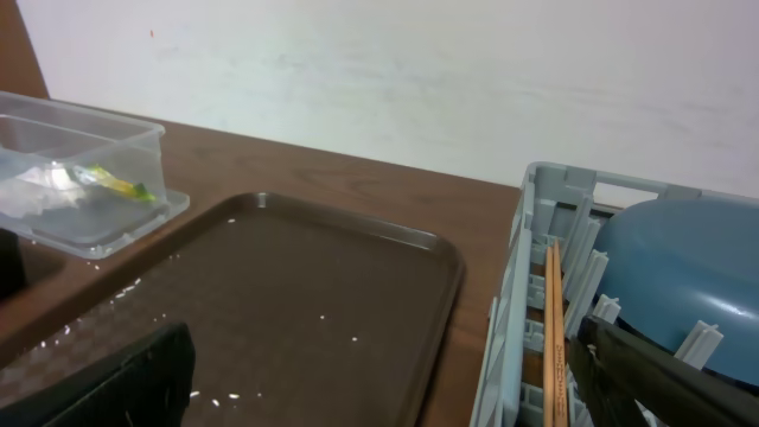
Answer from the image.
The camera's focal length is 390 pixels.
(1) Find the gripper-frame vertical offset from the pointing axis to the chopstick at x=560, y=371.
Solution: down: 15.0 cm
(2) Would moving the gripper 9 cm in its pointing direction leave it still before the chopstick at x=560, y=371?
Solution: yes
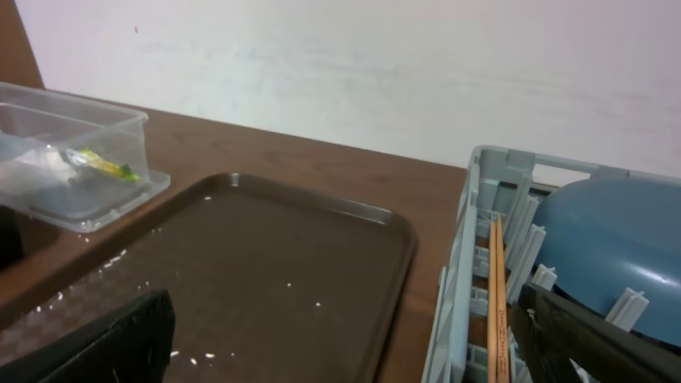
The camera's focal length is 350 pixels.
(3) Would moving the gripper 40 cm in its pointing direction leave it still before the chopstick at x=493, y=223?
Solution: no
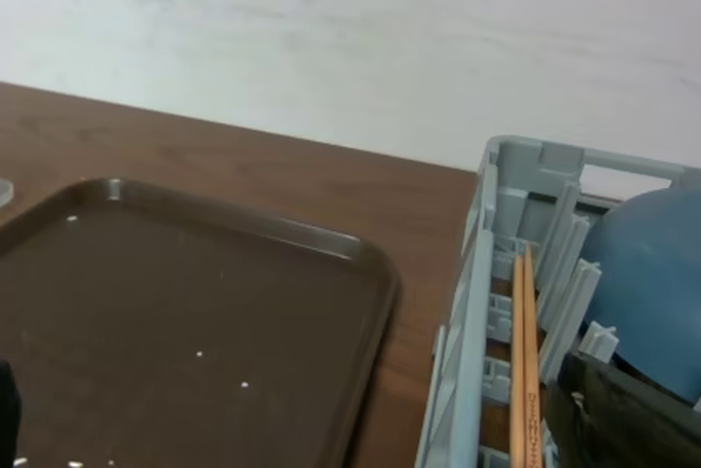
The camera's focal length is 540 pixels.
(4) Would moving the gripper 5.8 cm in its pointing direction leave it still before the chopstick at x=518, y=427?
Solution: yes
